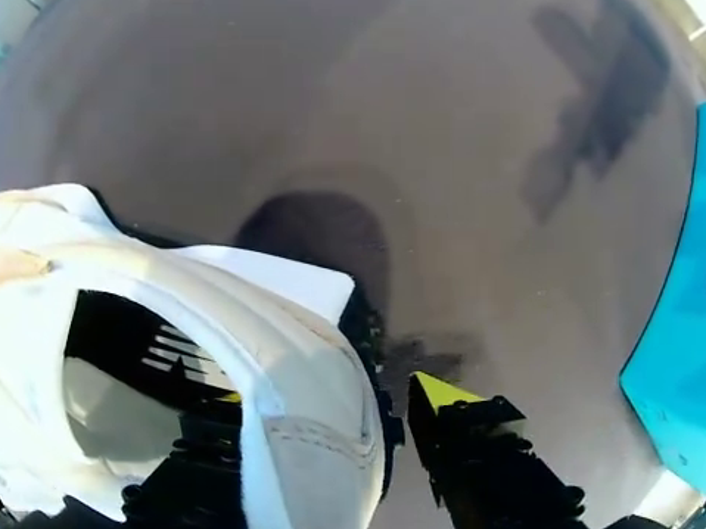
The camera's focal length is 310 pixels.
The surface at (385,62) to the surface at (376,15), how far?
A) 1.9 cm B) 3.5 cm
B)
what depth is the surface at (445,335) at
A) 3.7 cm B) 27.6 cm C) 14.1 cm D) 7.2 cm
C)
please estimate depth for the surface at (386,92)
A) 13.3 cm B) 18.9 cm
A)
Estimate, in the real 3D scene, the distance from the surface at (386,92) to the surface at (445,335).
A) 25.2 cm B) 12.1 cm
B)
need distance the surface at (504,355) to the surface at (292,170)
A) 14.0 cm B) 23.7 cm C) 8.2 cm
A)
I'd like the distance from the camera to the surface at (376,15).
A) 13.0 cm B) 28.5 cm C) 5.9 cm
A)
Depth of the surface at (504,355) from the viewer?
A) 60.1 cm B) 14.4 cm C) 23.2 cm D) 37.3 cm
B)
